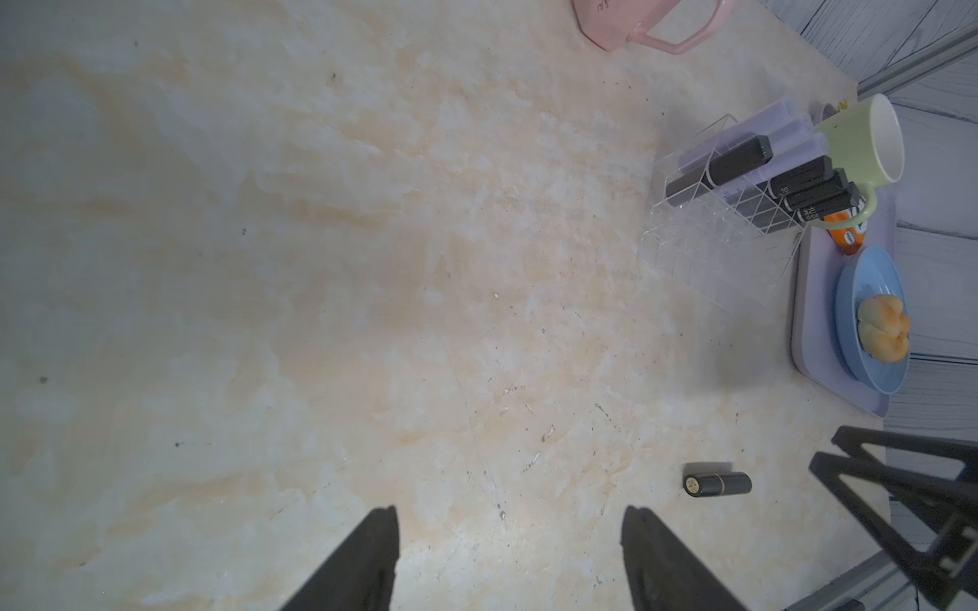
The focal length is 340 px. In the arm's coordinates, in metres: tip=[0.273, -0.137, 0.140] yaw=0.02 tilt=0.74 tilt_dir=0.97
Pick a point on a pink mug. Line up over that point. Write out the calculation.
Pink mug: pixel (616, 22)
Spot straight below the gripper: (402, 436)
Error right in the image ≈ 0.151 m
Error up in the image ≈ 0.295 m
Image right, in the arm's axes = (cos(yaw), sin(yaw)) = (cos(0.02), sin(0.02)) = (1.000, 0.020)
Image up, in the arm's axes = (-sin(yaw), cos(yaw)) = (-0.020, 1.000)
Move = error right × image right + error up × image up = 0.151 × (1.000, 0.020) + 0.295 × (-0.020, 1.000) = (0.145, 0.298) m
Goal = tip + move = (0.273, -0.137) + (0.145, 0.298) = (0.418, 0.161) m
Distance to move = √(0.145² + 0.298²) = 0.331 m
Lined up before moving (within 0.02 m)? 0.331 ≥ 0.02, so no
